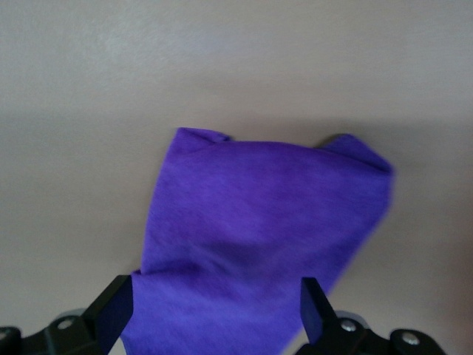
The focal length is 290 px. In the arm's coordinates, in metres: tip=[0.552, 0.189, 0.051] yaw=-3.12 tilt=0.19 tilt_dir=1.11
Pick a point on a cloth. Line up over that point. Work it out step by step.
Cloth: at (250, 217)
Spot straight below the gripper: (227, 246)
Gap right in the picture ≈ 0.016 m
Gap up in the picture ≈ 0.023 m
Picture right, in the arm's axes = (cos(yaw), sin(yaw)) = (cos(-3.12), sin(-3.12)) = (-1.000, -0.022)
Picture up, in the arm's axes = (-sin(yaw), cos(yaw)) = (0.022, -1.000)
Move = gap right × picture right + gap up × picture up = 0.016 × (-1.000, -0.022) + 0.023 × (0.022, -1.000) = (-0.015, -0.023) m
New position = tip + move = (0.552, 0.189) + (-0.015, -0.023) = (0.537, 0.166) m
Distance to move = √((-0.015)² + (-0.023)²) = 0.027 m
Lined up before moving (within 0.02 m)? 0.027 ≥ 0.02, so no
